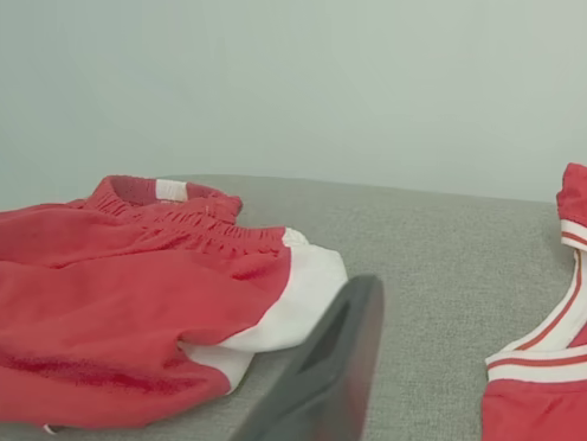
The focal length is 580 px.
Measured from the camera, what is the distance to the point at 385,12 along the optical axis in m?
0.62

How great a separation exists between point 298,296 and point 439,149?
39.7 cm

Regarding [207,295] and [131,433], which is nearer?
[131,433]

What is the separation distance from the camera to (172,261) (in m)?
0.32

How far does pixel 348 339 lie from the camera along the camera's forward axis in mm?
89

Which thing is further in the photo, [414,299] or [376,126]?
[376,126]

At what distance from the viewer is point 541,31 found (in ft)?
1.86

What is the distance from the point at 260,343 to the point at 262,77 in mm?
466

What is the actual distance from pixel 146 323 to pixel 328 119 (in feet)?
1.45

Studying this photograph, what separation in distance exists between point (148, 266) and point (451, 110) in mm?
422

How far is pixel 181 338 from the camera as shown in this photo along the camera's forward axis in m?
0.26

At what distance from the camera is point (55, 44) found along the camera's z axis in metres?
0.75

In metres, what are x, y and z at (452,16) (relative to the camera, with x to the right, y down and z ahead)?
(0.164, -0.217, 0.594)

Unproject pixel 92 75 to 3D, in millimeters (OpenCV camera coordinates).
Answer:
(-214, -161, 747)

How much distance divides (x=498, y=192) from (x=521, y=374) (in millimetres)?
441

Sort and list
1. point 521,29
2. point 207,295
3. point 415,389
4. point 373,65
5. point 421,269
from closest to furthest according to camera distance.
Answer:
1. point 415,389
2. point 207,295
3. point 421,269
4. point 521,29
5. point 373,65

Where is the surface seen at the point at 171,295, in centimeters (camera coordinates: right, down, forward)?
(-5.5, 3.6, 29.5)

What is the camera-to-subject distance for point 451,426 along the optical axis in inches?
9.33

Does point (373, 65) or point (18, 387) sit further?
point (373, 65)

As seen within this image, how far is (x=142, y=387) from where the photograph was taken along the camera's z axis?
25.9 centimetres

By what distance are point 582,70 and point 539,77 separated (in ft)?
0.16

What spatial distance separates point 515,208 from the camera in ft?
1.44

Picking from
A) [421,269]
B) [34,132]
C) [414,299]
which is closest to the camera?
[414,299]
